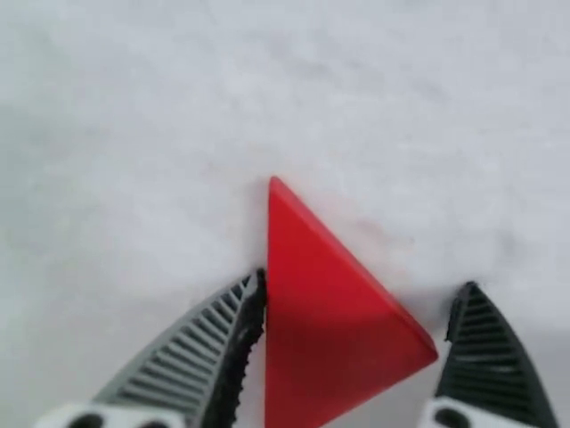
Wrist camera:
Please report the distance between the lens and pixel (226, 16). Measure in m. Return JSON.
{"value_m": 0.097}

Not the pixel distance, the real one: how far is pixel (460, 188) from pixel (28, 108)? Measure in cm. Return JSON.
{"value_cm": 11.9}

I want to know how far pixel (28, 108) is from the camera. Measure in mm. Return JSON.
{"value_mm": 110}

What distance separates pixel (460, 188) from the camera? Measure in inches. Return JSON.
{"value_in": 4.2}

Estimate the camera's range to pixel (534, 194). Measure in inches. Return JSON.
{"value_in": 4.2}

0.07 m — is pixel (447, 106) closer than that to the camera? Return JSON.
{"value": false}

